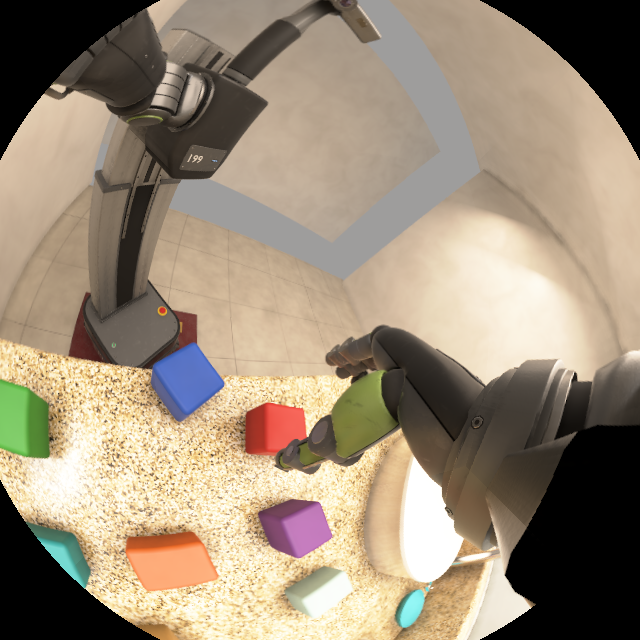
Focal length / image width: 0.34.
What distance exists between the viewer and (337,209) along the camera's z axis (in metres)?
3.23

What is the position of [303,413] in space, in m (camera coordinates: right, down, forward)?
(-0.021, 0.118, 0.255)

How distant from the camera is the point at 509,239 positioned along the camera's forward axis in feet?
5.01

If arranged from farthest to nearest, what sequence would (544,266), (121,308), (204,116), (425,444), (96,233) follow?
(544,266) → (121,308) → (96,233) → (204,116) → (425,444)

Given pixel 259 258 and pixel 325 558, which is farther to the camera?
pixel 259 258

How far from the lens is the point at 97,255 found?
1.182 feet

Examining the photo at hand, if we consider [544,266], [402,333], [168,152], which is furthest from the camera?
[544,266]

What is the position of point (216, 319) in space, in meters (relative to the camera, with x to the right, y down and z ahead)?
(-0.680, -0.003, 1.305)

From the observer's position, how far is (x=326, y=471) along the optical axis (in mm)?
286

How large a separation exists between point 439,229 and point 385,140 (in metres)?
1.59

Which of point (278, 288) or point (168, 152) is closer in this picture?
point (168, 152)

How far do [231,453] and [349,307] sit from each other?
105.36 inches

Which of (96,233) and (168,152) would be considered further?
(96,233)

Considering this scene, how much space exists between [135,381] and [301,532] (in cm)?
24.8

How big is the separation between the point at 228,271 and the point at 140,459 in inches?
65.63

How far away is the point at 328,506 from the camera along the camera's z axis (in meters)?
0.24

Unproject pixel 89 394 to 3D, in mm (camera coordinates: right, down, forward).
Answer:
(-244, 79, 123)

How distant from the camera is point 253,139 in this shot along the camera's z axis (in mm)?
1888

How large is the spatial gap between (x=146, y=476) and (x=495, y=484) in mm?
269

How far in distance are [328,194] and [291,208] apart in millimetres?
613

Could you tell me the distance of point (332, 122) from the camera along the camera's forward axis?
1.92 meters

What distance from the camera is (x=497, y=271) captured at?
1628mm

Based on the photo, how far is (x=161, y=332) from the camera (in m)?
0.75
